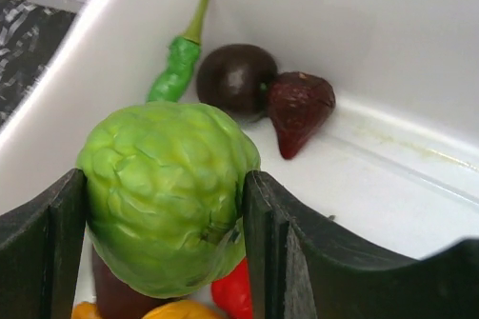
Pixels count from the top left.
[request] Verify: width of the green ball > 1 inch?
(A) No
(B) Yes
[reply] B
